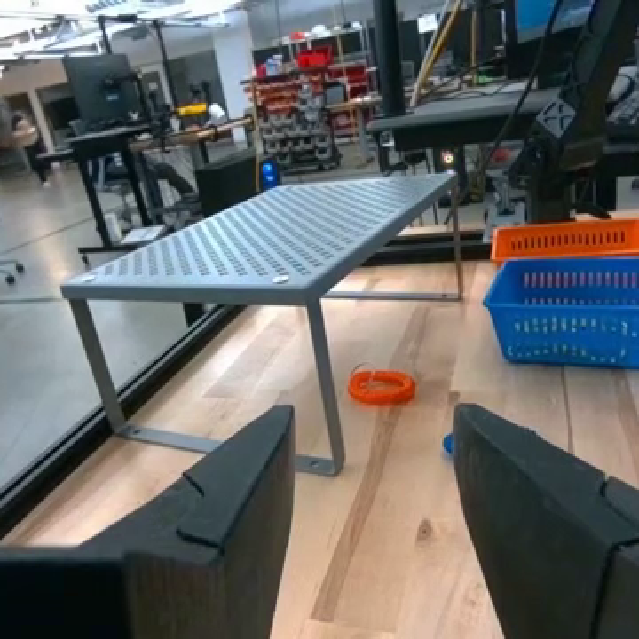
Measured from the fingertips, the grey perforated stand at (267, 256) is 31 centimeters away.
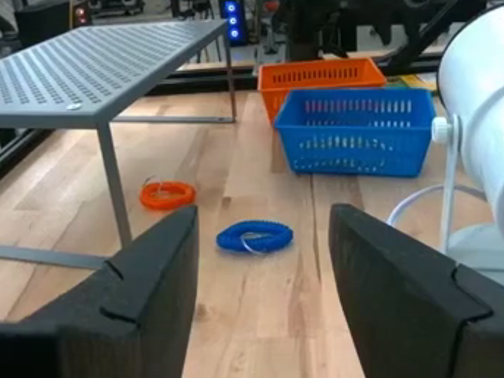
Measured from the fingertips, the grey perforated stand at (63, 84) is 33 centimeters away.
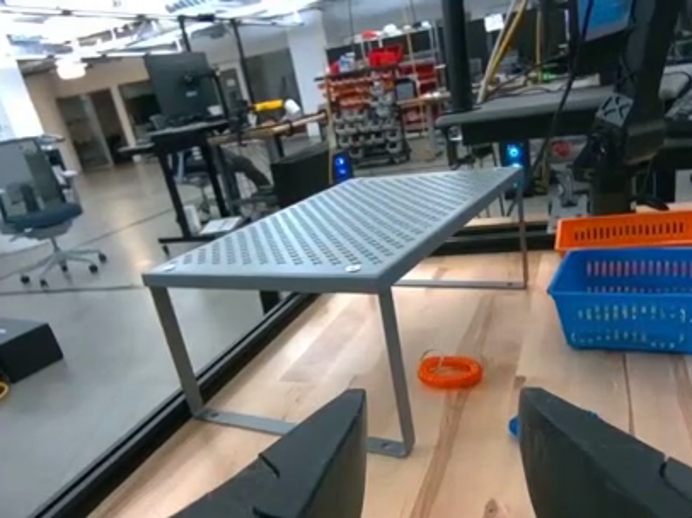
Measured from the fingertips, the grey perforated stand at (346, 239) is 32 centimeters away.
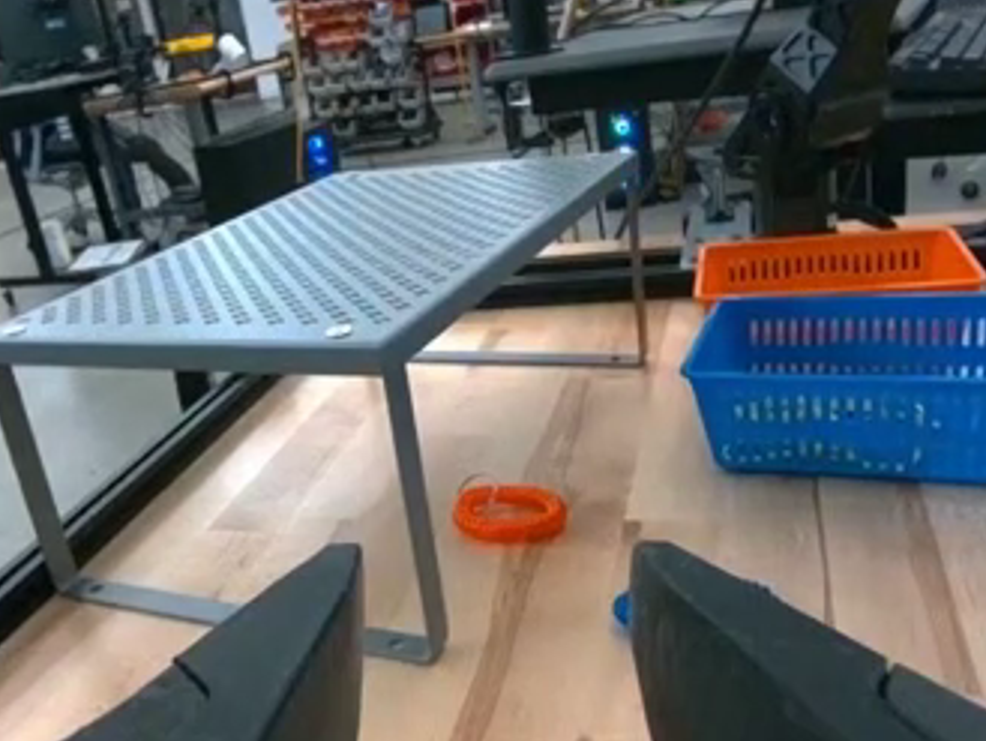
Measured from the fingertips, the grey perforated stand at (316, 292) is 31 centimeters away.
